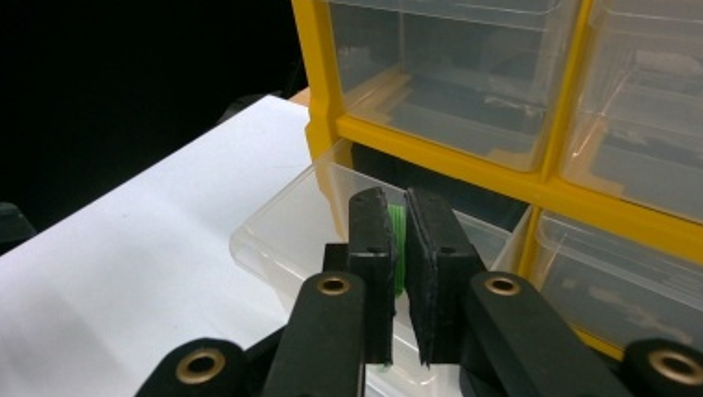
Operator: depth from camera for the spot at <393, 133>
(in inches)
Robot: 8.7 in
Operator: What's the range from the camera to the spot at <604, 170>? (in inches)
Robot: 6.3 in
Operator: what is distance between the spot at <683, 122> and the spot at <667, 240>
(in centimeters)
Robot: 4.6 cm
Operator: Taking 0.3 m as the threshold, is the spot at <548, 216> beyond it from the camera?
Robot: No
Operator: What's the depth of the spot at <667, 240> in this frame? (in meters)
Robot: 0.150 m
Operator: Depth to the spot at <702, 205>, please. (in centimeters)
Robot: 14.3 cm
